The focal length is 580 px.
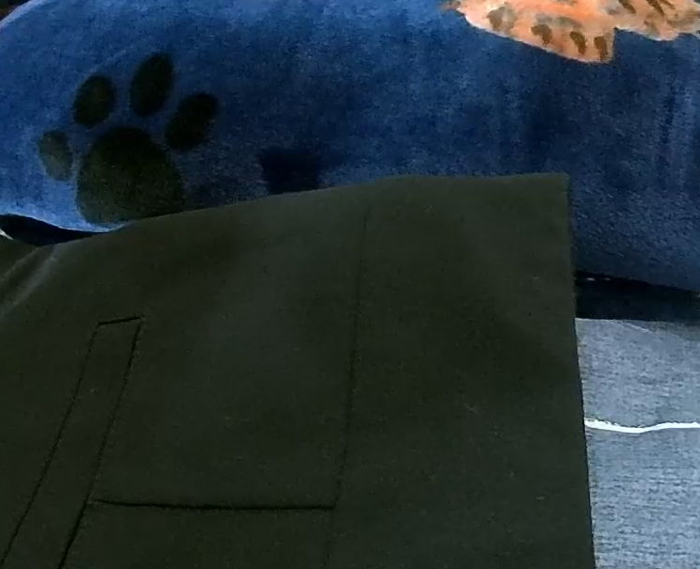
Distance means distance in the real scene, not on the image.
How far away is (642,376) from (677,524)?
50 mm

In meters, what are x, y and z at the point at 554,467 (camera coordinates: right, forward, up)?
(0.035, 0.091, -0.030)

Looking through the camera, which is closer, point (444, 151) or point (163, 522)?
point (163, 522)

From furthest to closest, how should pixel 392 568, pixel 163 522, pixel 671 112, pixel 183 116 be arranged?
1. pixel 183 116
2. pixel 671 112
3. pixel 163 522
4. pixel 392 568

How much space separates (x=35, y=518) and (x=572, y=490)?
0.12 m

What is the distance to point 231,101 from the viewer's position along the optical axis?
184mm

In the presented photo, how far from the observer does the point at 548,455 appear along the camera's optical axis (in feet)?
0.30

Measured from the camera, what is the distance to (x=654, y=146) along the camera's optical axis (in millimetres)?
154

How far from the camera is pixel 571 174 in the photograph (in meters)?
0.16

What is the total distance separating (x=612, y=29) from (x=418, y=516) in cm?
15.4

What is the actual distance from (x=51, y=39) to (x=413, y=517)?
0.788 ft

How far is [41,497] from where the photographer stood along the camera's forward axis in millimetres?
120

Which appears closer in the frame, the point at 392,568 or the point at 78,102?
the point at 392,568

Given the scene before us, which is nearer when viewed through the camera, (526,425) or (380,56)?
(526,425)

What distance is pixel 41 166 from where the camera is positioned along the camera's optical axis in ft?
0.69

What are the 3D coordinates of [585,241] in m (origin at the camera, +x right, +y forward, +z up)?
(0.072, 0.169, 0.016)

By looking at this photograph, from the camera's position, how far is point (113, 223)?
0.20 m

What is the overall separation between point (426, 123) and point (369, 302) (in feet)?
0.23

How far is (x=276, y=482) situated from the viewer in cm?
10.6

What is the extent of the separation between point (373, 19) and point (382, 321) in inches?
4.19

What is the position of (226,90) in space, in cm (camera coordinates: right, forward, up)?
(-4.0, 18.4, 6.6)

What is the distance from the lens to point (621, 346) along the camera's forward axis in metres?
0.17

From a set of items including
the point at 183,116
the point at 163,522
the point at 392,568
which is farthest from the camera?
the point at 183,116
